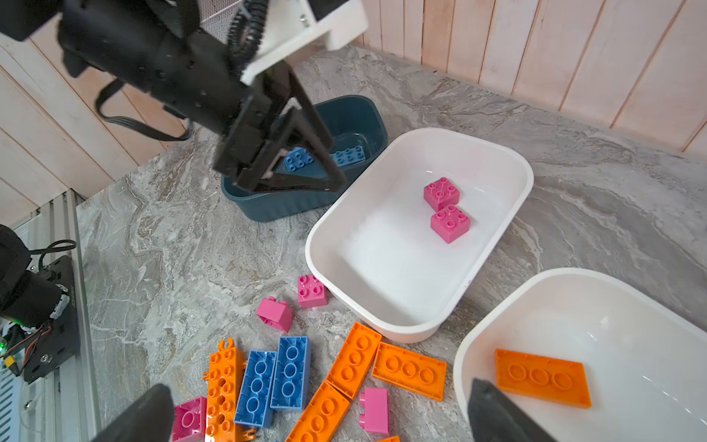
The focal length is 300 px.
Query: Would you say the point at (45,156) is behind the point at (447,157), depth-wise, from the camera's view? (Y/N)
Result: Y
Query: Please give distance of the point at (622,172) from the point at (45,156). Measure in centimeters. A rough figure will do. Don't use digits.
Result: ninety-seven centimetres
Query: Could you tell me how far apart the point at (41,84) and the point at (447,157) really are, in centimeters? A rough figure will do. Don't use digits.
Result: seventy-three centimetres
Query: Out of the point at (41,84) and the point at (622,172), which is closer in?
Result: the point at (622,172)
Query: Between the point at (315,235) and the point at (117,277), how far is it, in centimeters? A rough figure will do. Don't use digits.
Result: thirty-four centimetres
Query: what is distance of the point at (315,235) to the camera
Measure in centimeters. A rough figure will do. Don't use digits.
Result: thirty-four centimetres
